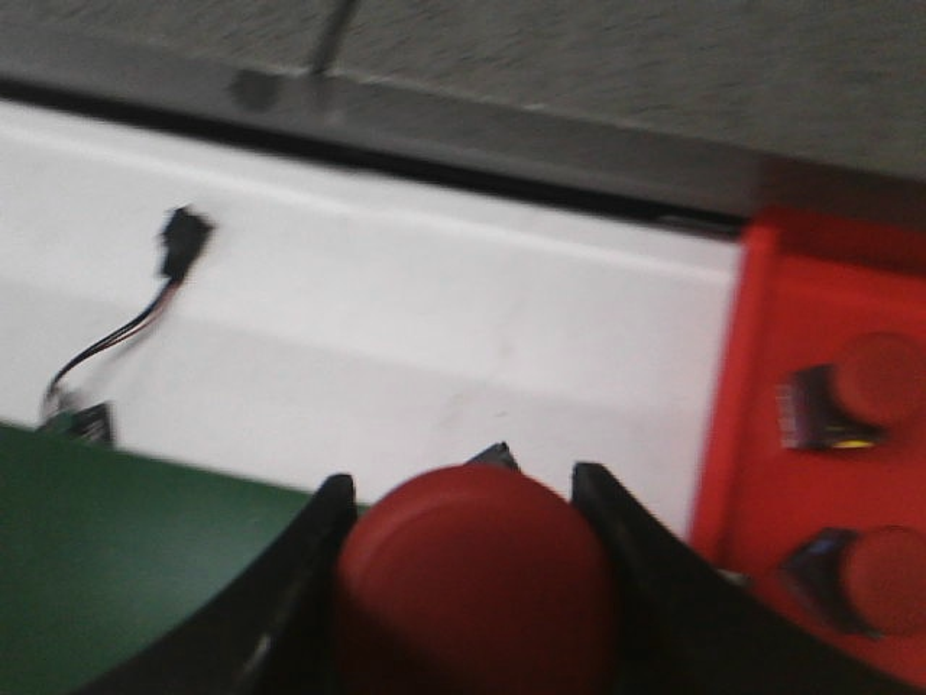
The photo shows the red tray at [825, 281], relative to the small black connector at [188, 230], on the right.
The small black connector sits, compared with the red button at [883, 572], to the left in the photo.
Vertical direction in the photo, the red button to the red tray at [825, 281]: up.
Pushing the red button to the small black connector moves it, in depth from the camera, farther
The answer for where the small black connector is vertically in the image relative to the red button is up.
